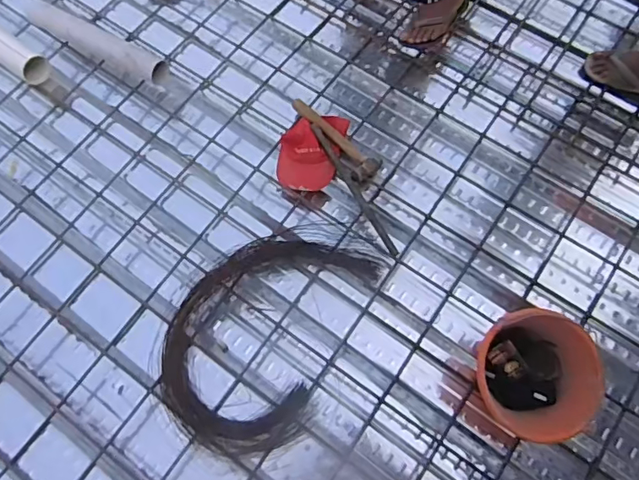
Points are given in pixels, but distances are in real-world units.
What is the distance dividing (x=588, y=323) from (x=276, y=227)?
757mm

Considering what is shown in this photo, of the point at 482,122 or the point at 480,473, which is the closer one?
the point at 480,473

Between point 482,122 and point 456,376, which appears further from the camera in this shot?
point 482,122

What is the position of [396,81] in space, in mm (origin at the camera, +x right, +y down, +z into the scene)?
(220, -452, 1439)

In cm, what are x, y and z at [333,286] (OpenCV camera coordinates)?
(3.3, 11.0, 120.7)

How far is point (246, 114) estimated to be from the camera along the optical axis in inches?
55.31

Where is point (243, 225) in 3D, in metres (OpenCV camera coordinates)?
(-0.192, -0.037, 1.266)

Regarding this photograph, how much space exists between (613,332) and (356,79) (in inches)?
35.84

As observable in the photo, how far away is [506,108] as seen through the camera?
1.380 metres

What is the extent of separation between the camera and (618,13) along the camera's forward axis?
144.8cm

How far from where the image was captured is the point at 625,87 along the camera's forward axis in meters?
1.328

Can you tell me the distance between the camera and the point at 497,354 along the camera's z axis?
3.497 feet

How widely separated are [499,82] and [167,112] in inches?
37.56

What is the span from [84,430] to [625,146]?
4.946 feet

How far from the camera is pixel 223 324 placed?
124.7 cm

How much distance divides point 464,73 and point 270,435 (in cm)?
110.1

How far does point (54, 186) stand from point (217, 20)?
0.691 metres

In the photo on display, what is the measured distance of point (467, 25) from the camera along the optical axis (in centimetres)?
145.6

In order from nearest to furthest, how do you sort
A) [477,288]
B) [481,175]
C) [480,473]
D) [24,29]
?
[480,473], [477,288], [481,175], [24,29]

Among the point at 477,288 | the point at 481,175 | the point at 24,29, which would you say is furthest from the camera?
the point at 24,29

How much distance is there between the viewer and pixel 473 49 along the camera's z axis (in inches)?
57.45

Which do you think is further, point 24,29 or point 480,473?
point 24,29

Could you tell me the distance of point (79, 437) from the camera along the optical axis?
3.717ft
